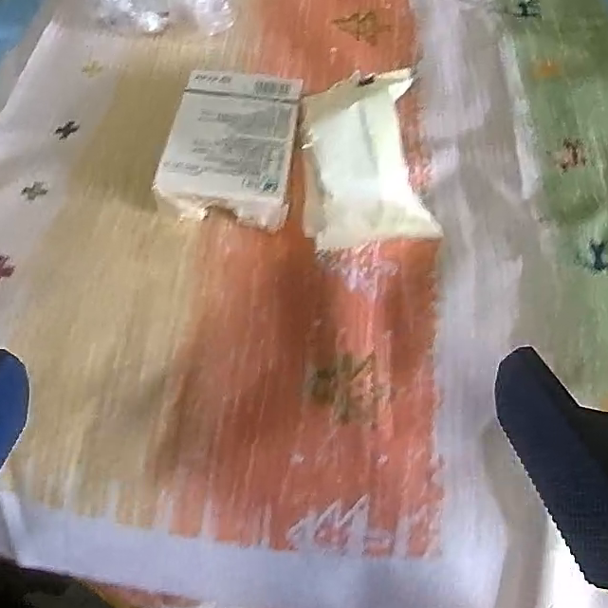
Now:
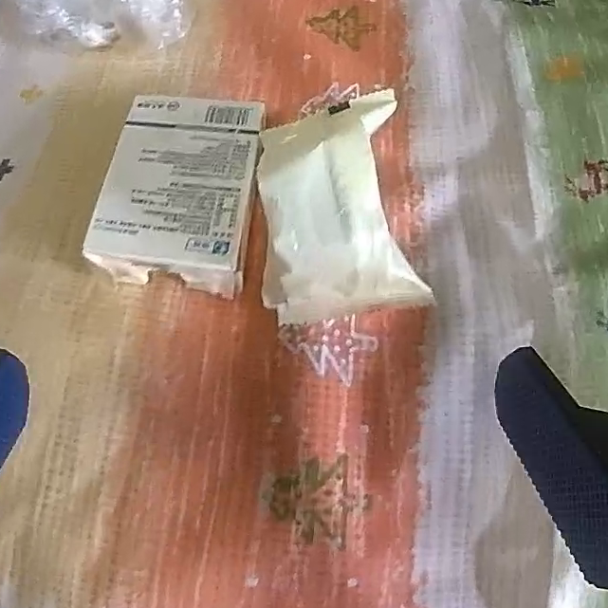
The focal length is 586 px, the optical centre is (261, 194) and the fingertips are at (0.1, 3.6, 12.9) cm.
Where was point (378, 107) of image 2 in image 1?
[399, 81]
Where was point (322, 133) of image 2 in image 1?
[356, 96]
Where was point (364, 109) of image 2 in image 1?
[387, 82]
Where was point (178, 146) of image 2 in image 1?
[232, 110]
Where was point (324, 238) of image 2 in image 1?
[359, 175]
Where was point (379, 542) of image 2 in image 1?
[403, 426]
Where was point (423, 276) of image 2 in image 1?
[433, 218]
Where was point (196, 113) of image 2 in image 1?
[246, 85]
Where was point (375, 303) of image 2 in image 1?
[394, 236]
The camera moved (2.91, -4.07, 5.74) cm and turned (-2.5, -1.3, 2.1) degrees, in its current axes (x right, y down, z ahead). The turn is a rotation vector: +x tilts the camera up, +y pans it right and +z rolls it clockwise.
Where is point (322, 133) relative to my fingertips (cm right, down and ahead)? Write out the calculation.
Match in image 1: (356, 96)
Lens distortion: small
Corrected for the turn = (356, 96) rotated by (2.5, 1.3, -2.1) degrees = (366, 65)
Shift in y = 65 - 133 = -68 px
Pixels from centre = 65 - 194 = -129 px
Depth = (focal length * move down - pixels from centre * move ahead) / shift = (586 * (-4.07) - (-129) * 5.74) / (-68) = (-2385.02 - (-740.46)) / (-68) = -1644.56 / (-68) = 24.2 cm
Right of the camera = (x - centre x) * depth / focal length = (322 - 261) * 24.2 / 586 = 2.5 cm
Down from the camera = (y - centre y) * depth / focal length = (133 - 194) * 24.2 / 586 = -2.5 cm
From the fingertips = (right, down, depth) - fingertips = (2.5, -2.5, 24.2) - (0.1, 3.6, 12.9) = (2.4, -6.1, 11.3) cm
Between the fingers? no
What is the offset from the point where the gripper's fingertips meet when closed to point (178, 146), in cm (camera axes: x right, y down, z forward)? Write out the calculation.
Match in image 1: (232, 110)
Lens distortion: small
Corrected for the turn = (232, 110) rotated by (2.5, 1.3, -2.1) degrees = (242, 85)
Shift in x = 242 - 178 = 64 px
Pixels from centre = 242 - 261 = -19 px
Depth = (focal length * move right - pixels from centre * move ahead) / shift = (586 * 2.91 - (-19) * 5.74) / 64 = (1705.26 - (-109.06)) / 64 = 1814.32 / 64 = 28.3 cm
Right of the camera = (x - centre x) * depth / focal length = (178 - 261) * 28.3 / 586 = -4.0 cm
Down from the camera = (y - centre y) * depth / focal length = (146 - 194) * 28.3 / 586 = -2.3 cm
From the fingertips = (right, down, depth) - fingertips = (-4.0, -2.3, 28.3) - (0.1, 3.6, 12.9) = (-4.1, -5.9, 15.4) cm
Between the fingers? no
